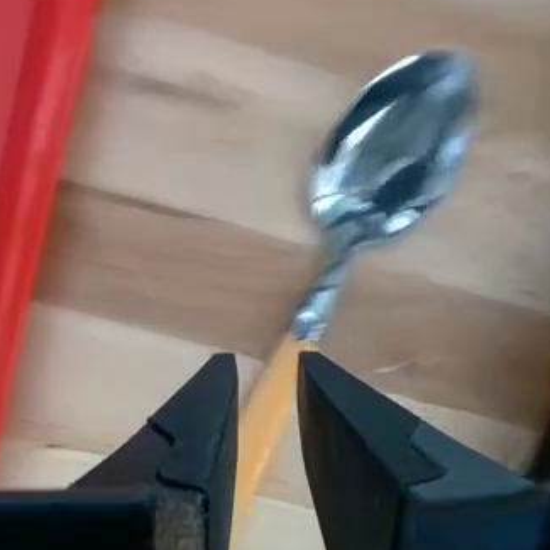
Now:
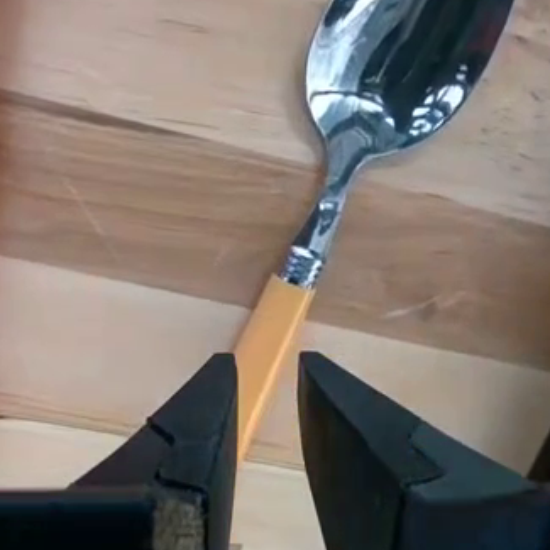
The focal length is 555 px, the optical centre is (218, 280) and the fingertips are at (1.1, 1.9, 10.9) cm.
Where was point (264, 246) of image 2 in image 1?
[278, 310]
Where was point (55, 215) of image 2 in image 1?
[115, 281]
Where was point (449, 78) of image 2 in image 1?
[427, 184]
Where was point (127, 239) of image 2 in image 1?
[170, 301]
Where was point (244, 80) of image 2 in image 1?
[266, 181]
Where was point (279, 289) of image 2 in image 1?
[289, 345]
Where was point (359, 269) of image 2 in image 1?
[355, 332]
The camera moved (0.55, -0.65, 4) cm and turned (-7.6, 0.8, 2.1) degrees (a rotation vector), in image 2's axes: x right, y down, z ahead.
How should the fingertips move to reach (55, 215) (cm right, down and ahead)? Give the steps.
Match in image 1: (115, 281)
Lens distortion: small
Corrected for the turn = (115, 281) rotated by (7.6, -0.8, -2.1) degrees = (105, 211)
Shift in x = 105 − 55 = 50 px
Pixels from centre = 105 − 218 = -113 px
Depth = (focal length × move right − pixels from centre × move ahead) / shift = (555 × 0.55 − (-113) × 4) / 50 = (305.25 − (-452)) / 50 = 757.25 / 50 = 15.1 cm
Right of the camera = (x − centre x) × depth / focal length = (55 − 218) × 15.1 / 555 = -4.4 cm
Down from the camera = (y − centre y) × depth / focal length = (215 − 280) × 15.1 / 555 = -1.8 cm
Offset = (right, down, depth) − fingertips = (-4.4, -1.8, 15.1) − (1.1, 1.9, 10.9) = (-5.5, -3.7, 4.2) cm
Between the fingers? no
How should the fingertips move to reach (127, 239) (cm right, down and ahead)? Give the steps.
Match in image 1: (170, 301)
Lens distortion: small
Corrected for the turn = (170, 301) rotated by (7.6, -0.8, -2.1) degrees = (161, 229)
Shift in x = 161 − 127 = 34 px
Pixels from centre = 161 − 218 = -57 px
Depth = (focal length × move right − pixels from centre × move ahead) / shift = (555 × 0.55 − (-57) × 4) / 34 = (305.25 − (-228)) / 34 = 533.25 / 34 = 15.7 cm
Right of the camera = (x − centre x) × depth / focal length = (127 − 218) × 15.7 / 555 = -2.6 cm
Down from the camera = (y − centre y) × depth / focal length = (239 − 280) × 15.7 / 555 = -1.2 cm
Offset = (right, down, depth) − fingertips = (-2.6, -1.2, 15.7) − (1.1, 1.9, 10.9) = (-3.7, -3.1, 4.8) cm
Between the fingers? no
